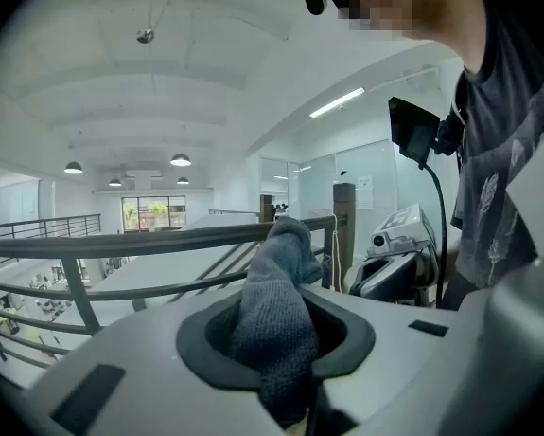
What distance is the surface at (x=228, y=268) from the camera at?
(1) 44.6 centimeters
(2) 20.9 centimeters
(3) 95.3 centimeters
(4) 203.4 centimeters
(4)
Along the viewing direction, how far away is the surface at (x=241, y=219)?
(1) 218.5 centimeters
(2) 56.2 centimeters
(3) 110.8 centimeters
(1)
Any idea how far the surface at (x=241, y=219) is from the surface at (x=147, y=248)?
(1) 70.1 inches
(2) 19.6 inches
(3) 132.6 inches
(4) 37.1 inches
(1)
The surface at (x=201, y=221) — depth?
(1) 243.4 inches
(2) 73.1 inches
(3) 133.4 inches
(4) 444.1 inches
(2)
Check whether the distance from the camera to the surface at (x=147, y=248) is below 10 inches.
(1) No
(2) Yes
(1)
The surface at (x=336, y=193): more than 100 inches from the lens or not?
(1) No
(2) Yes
(1)
